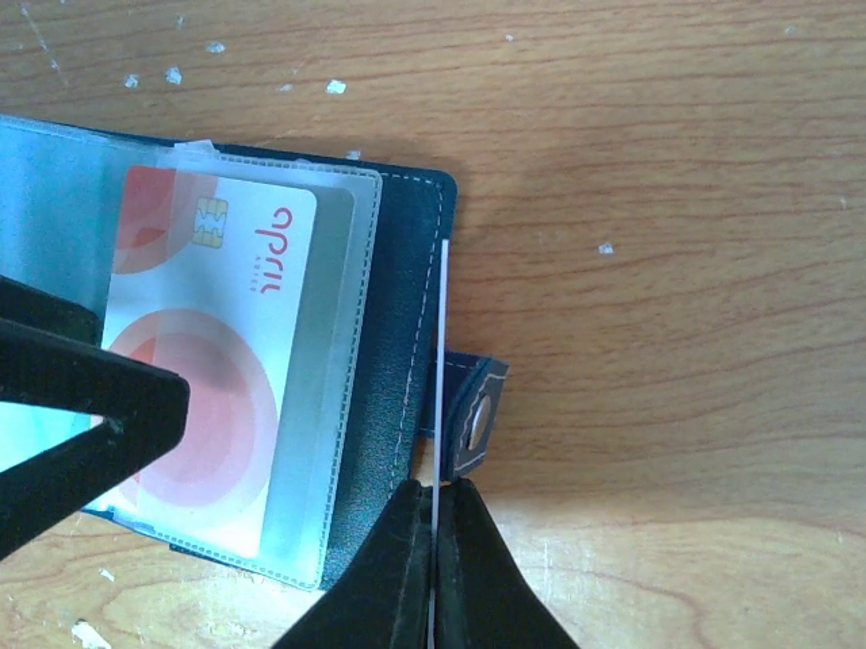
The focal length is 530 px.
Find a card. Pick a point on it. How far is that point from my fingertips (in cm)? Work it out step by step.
Where the fingertips would meet: at (440, 502), depth ≈ 9.6 cm
Card: at (211, 253), depth ≈ 12.2 cm
Ahead = object depth − fingertip depth = 12.2 − 9.6 = 2.6 cm
Right of the fingertips ≈ -5.2 cm
Down from the fingertips ≈ -4.8 cm
Total distance = √(ahead² + right² + down²) = √(2.6² + (-5.2)² + (-4.8)²) = 7.5 cm
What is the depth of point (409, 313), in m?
0.12
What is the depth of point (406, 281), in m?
0.12
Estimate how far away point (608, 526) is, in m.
0.12
